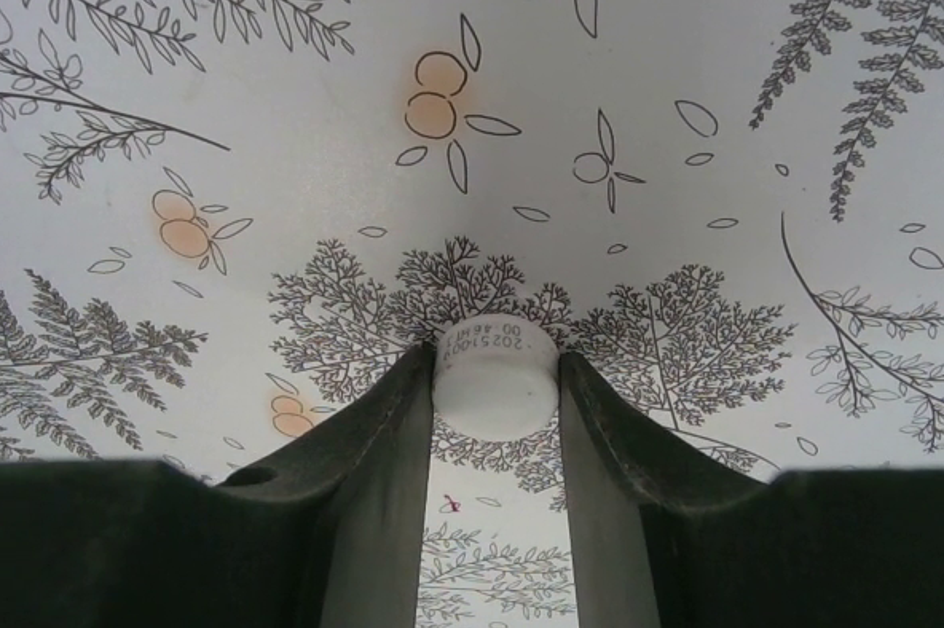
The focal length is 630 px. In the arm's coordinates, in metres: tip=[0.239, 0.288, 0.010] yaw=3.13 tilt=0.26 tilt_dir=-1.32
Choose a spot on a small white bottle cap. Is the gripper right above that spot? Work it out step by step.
Small white bottle cap: pixel (495, 372)
Going straight down, the gripper lands at: (496, 361)
Error right in the image ~ 0.001 m
Error up in the image ~ 0.007 m
Image right, in the arm's axes = (cos(yaw), sin(yaw)) = (cos(3.13), sin(3.13)) = (-1.000, 0.012)
Image up, in the arm's axes = (-sin(yaw), cos(yaw)) = (-0.012, -1.000)
Move = error right * image right + error up * image up = 0.001 * (-1.000, 0.012) + 0.007 * (-0.012, -1.000) = (-0.001, -0.007) m
Target = tip + move = (0.239, 0.288) + (-0.001, -0.007) = (0.238, 0.281) m
Distance to move = sqrt((-0.001)**2 + (-0.007)**2) = 0.007 m
Lined up (within 0.02 m)? 0.007 < 0.02, so yes
